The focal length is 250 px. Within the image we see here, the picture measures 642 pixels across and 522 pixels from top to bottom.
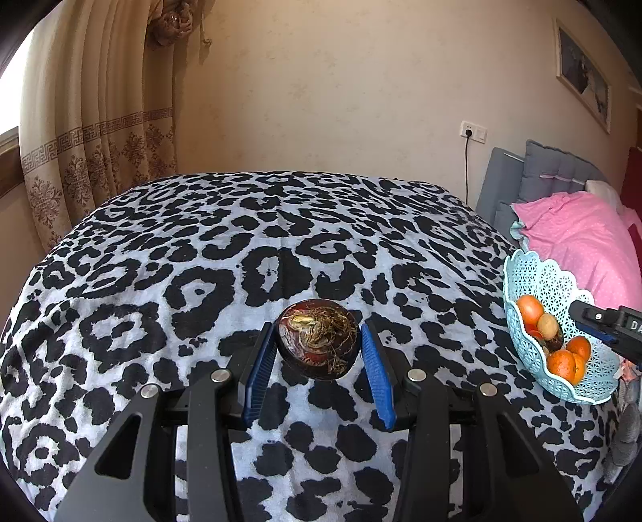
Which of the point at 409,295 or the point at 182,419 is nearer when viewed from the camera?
the point at 182,419

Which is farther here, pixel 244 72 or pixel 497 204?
pixel 497 204

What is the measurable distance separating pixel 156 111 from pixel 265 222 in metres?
1.068

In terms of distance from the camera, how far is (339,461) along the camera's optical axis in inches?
4.49

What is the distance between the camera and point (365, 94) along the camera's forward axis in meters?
0.923

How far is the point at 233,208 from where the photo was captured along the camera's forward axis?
32.8cm

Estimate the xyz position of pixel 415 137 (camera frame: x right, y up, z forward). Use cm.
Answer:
(48.2, 63.3, 103.6)

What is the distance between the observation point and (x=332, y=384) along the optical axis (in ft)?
0.520

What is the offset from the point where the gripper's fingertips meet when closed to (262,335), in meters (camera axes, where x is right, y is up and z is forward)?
(-0.025, 0.003, -0.024)

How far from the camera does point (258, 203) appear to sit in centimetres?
34.8

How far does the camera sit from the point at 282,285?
0.224 m

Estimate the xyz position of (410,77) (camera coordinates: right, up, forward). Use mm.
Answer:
(437, 886, 858)

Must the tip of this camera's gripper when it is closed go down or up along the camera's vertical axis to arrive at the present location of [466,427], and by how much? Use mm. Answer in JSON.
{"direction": "down", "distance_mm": 20}

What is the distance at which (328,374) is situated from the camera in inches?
4.15

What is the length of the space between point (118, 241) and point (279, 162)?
98.4 cm

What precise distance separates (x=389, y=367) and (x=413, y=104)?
1254 mm

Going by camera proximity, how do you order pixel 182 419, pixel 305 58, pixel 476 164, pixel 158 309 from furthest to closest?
pixel 476 164 → pixel 305 58 → pixel 158 309 → pixel 182 419

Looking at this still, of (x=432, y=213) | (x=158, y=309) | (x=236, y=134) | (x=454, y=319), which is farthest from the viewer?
(x=236, y=134)

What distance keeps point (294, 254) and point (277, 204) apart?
0.126 metres

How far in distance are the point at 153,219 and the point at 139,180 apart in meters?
0.687

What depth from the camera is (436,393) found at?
6.6 centimetres

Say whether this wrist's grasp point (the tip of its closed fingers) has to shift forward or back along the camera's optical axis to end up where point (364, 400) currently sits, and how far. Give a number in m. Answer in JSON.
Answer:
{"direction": "forward", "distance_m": 0.020}

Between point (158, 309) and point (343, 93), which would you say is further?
point (343, 93)

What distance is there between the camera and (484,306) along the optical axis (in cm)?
22.7

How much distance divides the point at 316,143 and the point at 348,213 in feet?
2.842

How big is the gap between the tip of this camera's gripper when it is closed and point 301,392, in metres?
0.056

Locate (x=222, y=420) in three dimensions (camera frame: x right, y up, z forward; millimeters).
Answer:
(-29, -47, 61)
